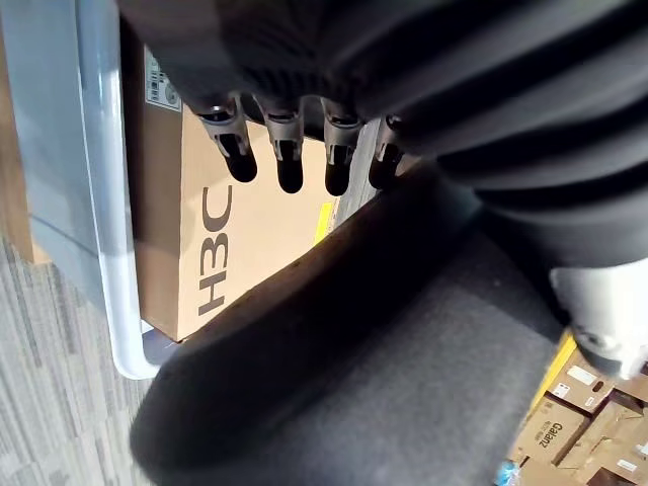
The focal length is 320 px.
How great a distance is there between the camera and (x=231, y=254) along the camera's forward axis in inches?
14.80

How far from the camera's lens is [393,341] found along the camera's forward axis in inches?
3.31

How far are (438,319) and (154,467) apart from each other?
0.280 ft

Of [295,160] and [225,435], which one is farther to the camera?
[295,160]

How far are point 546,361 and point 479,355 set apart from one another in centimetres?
2.7

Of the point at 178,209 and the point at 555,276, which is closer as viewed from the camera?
the point at 555,276

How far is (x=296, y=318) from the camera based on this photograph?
9.3 cm

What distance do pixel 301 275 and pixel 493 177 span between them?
0.06 meters

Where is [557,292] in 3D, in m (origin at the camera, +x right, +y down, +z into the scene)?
(0.069, 0.009, 0.097)

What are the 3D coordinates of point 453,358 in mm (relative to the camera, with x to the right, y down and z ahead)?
(33, 26, 86)

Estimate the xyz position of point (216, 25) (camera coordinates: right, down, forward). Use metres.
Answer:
(-0.024, -0.049, 0.066)

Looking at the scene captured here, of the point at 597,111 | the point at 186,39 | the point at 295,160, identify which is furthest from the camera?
the point at 295,160

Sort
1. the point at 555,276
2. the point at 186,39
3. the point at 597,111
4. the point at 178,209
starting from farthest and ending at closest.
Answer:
the point at 178,209
the point at 555,276
the point at 186,39
the point at 597,111

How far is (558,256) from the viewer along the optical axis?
0.281ft

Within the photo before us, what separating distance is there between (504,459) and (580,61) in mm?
91

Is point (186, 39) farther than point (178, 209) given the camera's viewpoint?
No

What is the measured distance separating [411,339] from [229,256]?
12.70 inches

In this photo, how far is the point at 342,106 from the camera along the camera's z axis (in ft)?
0.33

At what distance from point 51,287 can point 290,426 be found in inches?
35.10

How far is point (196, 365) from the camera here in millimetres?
91

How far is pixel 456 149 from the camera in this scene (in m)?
0.07

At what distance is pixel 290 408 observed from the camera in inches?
2.98

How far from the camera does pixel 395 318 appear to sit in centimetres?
8.7
